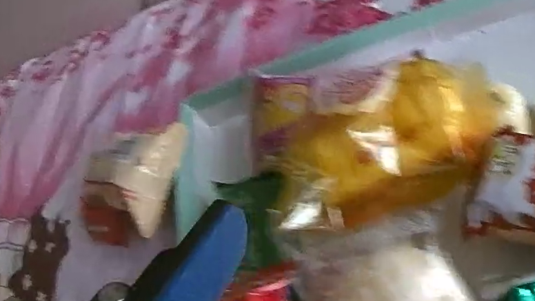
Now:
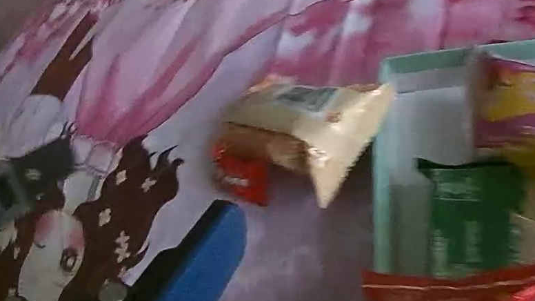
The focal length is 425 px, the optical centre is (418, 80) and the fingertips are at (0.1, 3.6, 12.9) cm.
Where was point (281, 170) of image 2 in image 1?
[123, 213]
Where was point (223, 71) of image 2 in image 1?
[89, 136]
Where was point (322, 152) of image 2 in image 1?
[135, 191]
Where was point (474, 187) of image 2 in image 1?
[248, 200]
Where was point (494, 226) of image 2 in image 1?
[265, 232]
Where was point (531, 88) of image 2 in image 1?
[287, 99]
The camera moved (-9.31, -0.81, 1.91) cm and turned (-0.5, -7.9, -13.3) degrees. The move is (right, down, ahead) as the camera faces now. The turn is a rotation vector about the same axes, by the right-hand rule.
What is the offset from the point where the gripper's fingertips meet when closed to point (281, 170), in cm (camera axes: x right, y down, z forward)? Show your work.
Same point in image 1: (123, 213)
Lens distortion: too large to triangulate
Depth ≈ 23.2 cm
Right of the camera ≈ -7.9 cm
Down from the camera ≈ 5.2 cm
From the fingertips = (right, down, depth) − fingertips = (-7.9, 5.2, 23.2) − (0.1, 3.6, 12.9) = (-8.0, 1.6, 10.3) cm
Would closing now pinch that exact spot? no
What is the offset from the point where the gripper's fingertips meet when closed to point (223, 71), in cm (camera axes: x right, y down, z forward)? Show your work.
Same point in image 1: (89, 136)
Lens distortion: too large to triangulate
Depth ≈ 28.4 cm
Right of the camera ≈ -14.1 cm
Down from the camera ≈ -0.6 cm
From the fingertips = (right, down, depth) − fingertips = (-14.1, -0.6, 28.4) − (0.1, 3.6, 12.9) = (-14.2, -4.2, 15.5) cm
Would closing now pinch that exact spot? no
